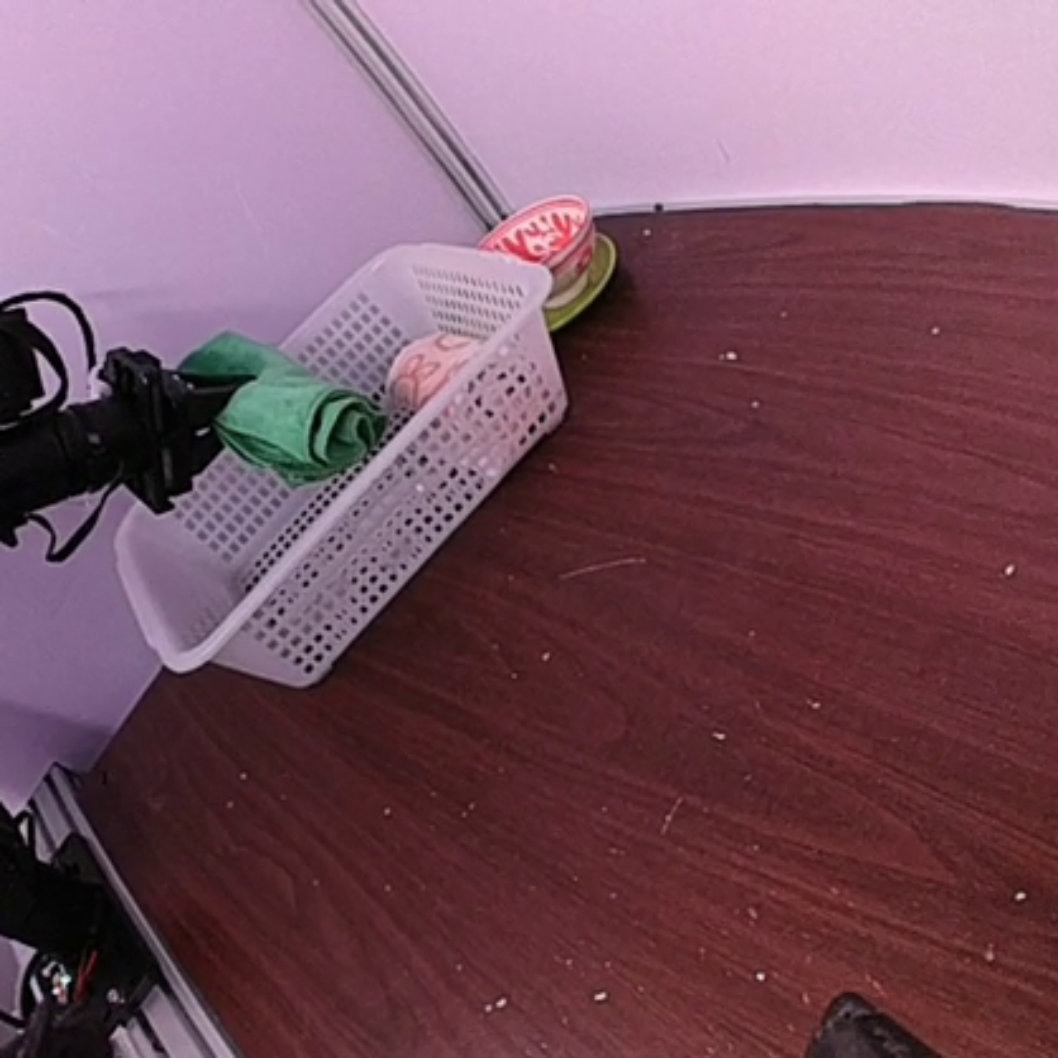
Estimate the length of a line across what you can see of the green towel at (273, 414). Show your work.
True size ≈ 7.4 cm
Edges: (248, 462), (299, 366)
Apparent size = √((299 − 248)² + (462 − 366)²) = 109 px
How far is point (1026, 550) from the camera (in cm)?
33.4
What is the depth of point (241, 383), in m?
0.570
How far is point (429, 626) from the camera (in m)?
0.553
